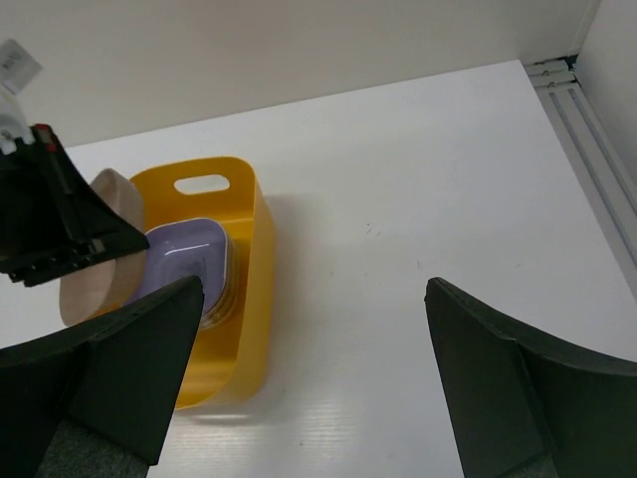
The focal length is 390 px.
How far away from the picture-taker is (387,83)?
69.5 centimetres

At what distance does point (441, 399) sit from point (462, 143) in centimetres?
37.3

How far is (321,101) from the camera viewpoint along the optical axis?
0.704 meters

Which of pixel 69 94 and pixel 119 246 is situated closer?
pixel 119 246

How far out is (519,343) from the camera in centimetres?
8.2

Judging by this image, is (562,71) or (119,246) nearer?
(119,246)

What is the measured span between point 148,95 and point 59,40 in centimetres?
14.3

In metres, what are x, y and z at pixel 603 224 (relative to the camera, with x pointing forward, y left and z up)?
(0.508, -0.363, 0.015)

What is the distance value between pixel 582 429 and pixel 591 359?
0.019m

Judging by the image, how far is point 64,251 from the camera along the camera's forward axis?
257 mm

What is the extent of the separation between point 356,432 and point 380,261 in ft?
0.694

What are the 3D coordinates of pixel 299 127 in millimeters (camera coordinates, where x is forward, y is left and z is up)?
(681, 49, 188)

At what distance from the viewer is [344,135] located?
652 mm

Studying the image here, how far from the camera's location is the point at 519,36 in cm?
63.2

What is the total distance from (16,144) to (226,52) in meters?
0.453

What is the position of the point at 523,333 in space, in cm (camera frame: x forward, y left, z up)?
(9.0, -4.5, -2.2)

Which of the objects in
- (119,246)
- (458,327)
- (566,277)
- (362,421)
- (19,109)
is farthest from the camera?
(566,277)

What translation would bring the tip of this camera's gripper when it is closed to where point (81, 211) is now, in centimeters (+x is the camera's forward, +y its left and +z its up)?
(13.9, 17.7, 3.7)

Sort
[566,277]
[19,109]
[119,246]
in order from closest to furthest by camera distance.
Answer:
[19,109], [119,246], [566,277]

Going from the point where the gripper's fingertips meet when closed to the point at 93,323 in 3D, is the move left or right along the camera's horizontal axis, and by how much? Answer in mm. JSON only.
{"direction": "left", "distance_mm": 52}

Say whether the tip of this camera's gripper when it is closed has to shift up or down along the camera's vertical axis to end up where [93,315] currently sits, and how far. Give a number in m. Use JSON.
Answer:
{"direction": "down", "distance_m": 0.051}

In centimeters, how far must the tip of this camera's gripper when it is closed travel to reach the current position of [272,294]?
38.6

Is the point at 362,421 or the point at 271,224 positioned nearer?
the point at 362,421

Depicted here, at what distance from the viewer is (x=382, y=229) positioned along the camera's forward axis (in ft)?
1.809

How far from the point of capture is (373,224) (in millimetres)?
558

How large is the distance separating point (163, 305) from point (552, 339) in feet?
0.335

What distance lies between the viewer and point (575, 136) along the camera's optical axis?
1.931ft
